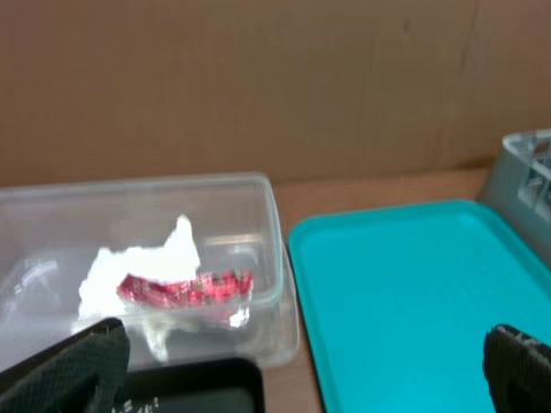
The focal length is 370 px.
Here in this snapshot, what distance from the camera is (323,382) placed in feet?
1.097

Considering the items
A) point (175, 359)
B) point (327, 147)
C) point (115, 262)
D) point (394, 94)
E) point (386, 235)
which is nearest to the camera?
point (175, 359)

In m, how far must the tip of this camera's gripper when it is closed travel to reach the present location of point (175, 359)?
0.309

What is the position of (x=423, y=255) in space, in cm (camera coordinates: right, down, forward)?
(19.2, 6.3, 46.9)

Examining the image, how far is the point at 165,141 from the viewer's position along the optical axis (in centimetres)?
56.3

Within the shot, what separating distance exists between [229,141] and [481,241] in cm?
38.8

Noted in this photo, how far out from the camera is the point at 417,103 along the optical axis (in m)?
0.552

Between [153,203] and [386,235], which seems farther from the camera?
[386,235]

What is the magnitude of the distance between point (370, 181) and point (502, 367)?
21.27 inches

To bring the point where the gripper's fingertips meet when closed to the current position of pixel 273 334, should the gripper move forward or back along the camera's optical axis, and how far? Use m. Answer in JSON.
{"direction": "forward", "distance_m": 0.284}

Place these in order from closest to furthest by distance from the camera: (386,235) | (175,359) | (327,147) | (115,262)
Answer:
1. (175,359)
2. (115,262)
3. (386,235)
4. (327,147)

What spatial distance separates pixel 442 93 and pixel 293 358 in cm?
43.6

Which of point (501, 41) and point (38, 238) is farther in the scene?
point (501, 41)

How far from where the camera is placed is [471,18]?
480 mm

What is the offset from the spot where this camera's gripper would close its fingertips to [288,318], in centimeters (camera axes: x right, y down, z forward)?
(0.7, 8.7, 31.0)

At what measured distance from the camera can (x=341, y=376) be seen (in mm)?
349

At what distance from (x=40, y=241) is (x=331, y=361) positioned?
0.361m

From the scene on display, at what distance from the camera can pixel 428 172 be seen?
625 mm

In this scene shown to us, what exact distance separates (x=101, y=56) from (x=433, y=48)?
0.438 metres

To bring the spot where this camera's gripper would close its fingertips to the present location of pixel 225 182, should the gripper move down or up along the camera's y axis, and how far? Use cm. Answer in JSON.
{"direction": "up", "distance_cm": 6.1}

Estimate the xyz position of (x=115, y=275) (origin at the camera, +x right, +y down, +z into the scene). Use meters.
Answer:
(-0.170, 0.075, 0.415)

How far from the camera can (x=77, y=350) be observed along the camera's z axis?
0.079m

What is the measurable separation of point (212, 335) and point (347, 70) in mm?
383

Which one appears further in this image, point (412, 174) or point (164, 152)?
point (412, 174)

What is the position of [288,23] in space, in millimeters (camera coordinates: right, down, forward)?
(17, -232, 471)

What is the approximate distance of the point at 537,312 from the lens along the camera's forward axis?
1.281ft

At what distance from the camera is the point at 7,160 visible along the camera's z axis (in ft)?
1.872
